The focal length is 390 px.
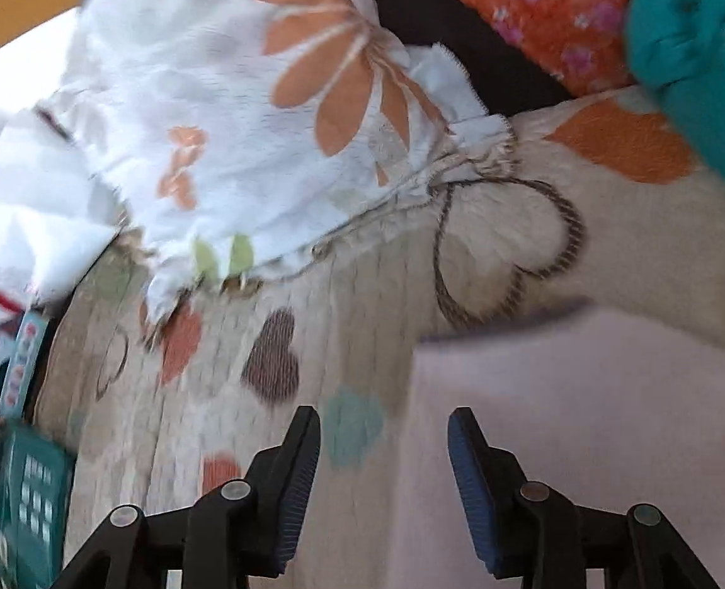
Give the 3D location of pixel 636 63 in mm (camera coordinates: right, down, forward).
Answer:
(184, -164, 182)

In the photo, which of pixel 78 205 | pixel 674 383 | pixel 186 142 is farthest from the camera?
pixel 78 205

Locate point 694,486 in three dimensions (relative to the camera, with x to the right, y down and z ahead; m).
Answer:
(0.123, 0.070, 0.091)

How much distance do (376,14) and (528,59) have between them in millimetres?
130

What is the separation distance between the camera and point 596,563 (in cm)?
5.7

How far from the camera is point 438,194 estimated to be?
273 mm

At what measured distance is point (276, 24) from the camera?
21.0 cm

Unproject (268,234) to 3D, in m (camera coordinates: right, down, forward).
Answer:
(-0.081, -0.052, 0.325)

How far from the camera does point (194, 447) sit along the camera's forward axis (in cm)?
31.5

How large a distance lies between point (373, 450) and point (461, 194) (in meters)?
0.178

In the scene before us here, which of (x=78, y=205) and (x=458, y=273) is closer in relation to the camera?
(x=458, y=273)

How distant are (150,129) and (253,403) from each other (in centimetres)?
26.3

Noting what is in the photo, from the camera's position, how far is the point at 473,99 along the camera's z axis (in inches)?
10.83

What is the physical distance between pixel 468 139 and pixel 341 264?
5.37 inches

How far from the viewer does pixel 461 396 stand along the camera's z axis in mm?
166

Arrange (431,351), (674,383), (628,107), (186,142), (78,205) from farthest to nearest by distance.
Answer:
(78,205) → (186,142) → (628,107) → (431,351) → (674,383)

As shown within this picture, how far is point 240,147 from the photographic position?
271 millimetres

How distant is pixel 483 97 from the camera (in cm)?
28.5

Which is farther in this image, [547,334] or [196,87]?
[196,87]

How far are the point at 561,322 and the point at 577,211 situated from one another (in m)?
0.085

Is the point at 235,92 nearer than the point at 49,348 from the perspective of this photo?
Yes

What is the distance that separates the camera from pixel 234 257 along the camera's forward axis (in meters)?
0.351

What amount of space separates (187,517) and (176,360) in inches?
14.30
